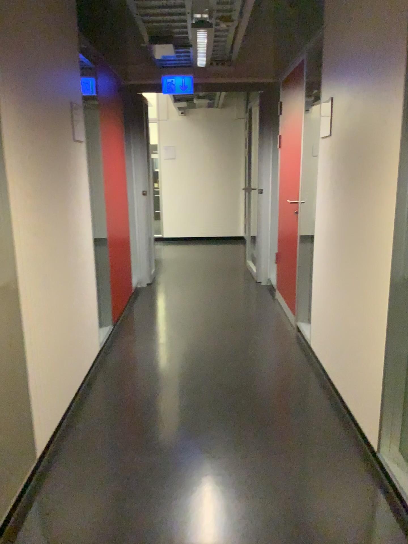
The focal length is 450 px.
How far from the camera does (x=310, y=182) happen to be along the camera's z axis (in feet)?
11.1

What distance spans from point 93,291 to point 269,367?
132 centimetres

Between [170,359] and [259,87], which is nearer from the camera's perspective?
[170,359]

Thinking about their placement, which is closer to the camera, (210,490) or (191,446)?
(210,490)

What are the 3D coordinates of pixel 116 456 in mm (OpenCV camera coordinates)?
(-405, 896, 2119)

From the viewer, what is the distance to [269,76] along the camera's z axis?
184 inches

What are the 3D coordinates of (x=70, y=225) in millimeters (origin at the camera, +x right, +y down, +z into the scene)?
(-764, -234, 2594)

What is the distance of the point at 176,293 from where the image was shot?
16.0 feet

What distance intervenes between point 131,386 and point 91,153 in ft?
5.38

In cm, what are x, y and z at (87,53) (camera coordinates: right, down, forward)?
(-77, -142, 302)

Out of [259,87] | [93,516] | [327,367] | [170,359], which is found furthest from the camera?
[259,87]

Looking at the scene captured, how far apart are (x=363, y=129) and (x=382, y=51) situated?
34cm

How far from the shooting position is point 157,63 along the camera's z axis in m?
4.27

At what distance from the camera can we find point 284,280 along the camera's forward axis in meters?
3.85

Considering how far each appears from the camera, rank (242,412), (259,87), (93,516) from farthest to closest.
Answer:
(259,87) > (242,412) > (93,516)

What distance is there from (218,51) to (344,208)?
7.40 feet

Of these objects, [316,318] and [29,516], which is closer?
[29,516]

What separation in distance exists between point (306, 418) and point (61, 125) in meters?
2.05

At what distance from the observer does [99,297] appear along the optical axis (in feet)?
11.1

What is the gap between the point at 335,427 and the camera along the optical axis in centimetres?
236

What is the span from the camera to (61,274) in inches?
94.7

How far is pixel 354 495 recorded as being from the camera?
73.1 inches

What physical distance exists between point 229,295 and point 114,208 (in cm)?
164
